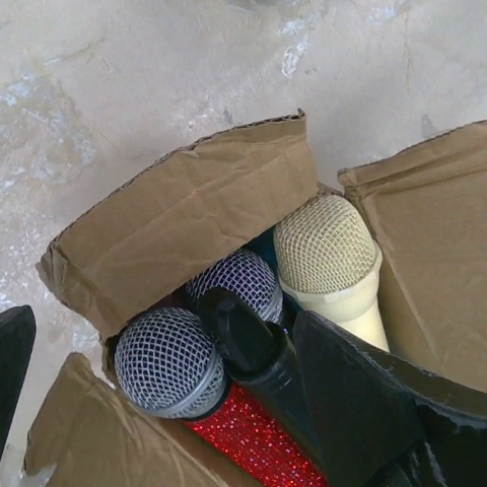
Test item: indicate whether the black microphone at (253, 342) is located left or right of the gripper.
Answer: Right, no doubt.
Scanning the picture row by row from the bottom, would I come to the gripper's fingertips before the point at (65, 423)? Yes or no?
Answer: No.
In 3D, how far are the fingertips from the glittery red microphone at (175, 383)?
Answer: 51 mm in a straight line.
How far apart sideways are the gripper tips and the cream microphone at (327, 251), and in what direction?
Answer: Around 68 mm to the right.
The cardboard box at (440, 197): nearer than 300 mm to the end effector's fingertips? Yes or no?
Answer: Yes
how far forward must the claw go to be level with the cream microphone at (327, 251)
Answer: About 43 mm along the axis.
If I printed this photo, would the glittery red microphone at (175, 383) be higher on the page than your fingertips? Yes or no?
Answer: No.
